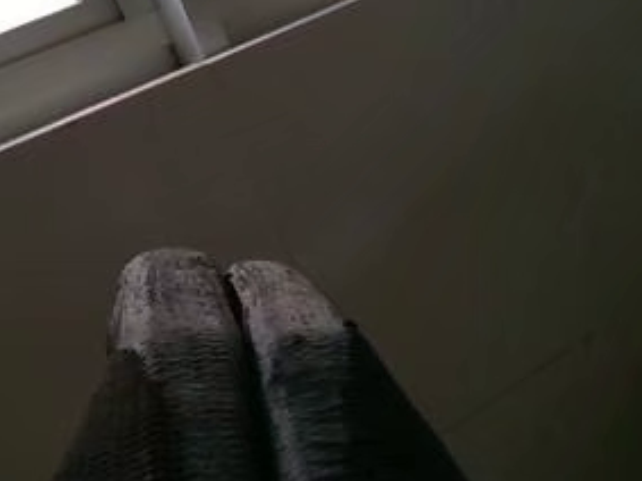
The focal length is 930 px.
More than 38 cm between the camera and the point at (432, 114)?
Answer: yes
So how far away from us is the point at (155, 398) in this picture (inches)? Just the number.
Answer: 2.7
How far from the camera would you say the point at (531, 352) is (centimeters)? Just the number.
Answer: 55.2
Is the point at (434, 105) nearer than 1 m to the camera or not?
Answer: yes
